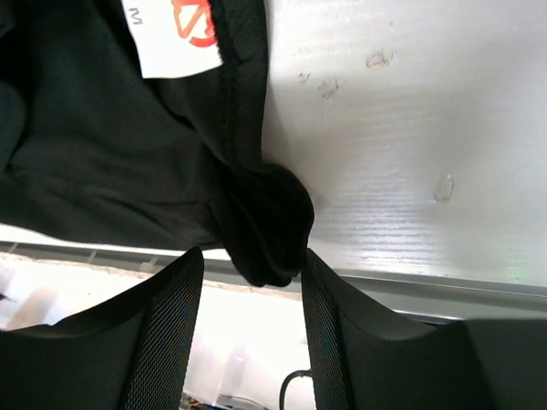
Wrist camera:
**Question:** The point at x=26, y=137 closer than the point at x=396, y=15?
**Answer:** No

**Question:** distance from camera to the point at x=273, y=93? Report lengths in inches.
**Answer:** 4.2

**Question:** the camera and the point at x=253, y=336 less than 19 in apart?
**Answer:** Yes

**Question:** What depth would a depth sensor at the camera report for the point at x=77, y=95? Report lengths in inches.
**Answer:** 4.7

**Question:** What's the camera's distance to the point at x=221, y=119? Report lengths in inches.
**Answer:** 4.3

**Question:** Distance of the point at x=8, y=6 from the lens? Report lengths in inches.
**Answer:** 3.2

